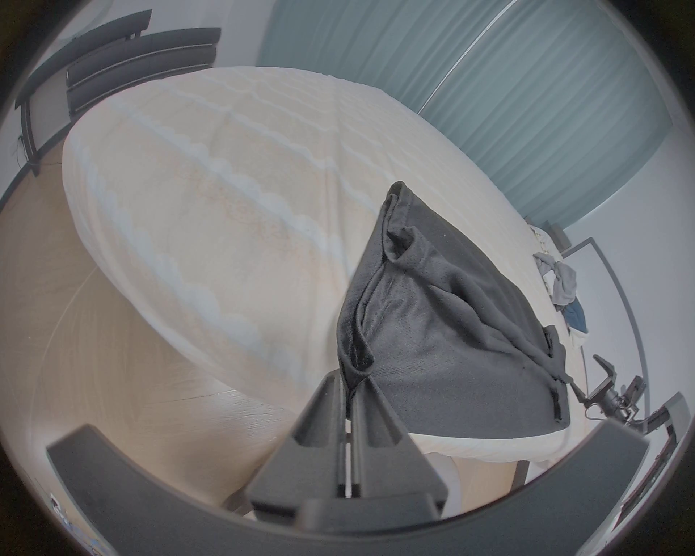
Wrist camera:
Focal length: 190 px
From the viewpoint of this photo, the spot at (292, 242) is 11.3 cm away.
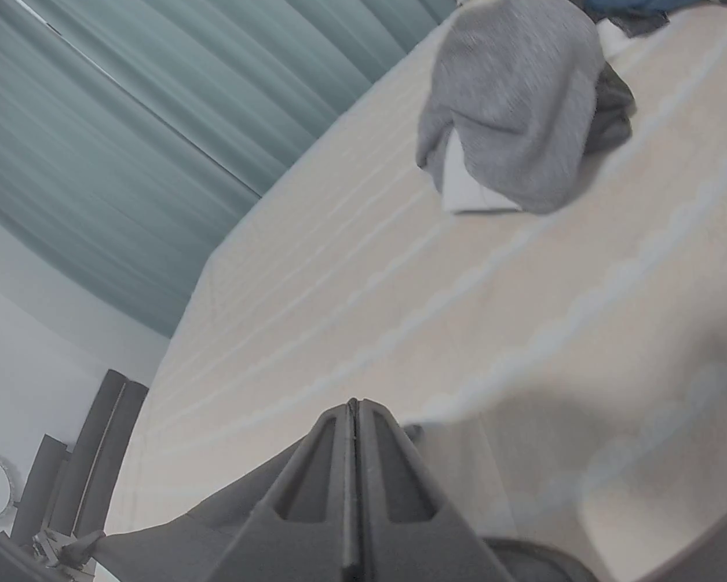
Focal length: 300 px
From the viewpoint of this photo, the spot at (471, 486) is 15.5 cm away.
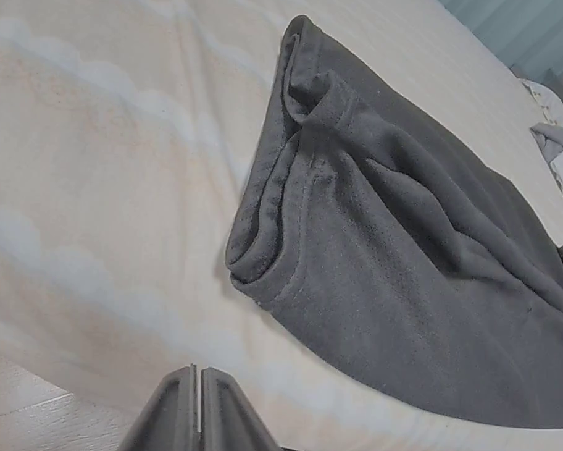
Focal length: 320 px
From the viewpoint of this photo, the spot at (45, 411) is 34.6 cm away.
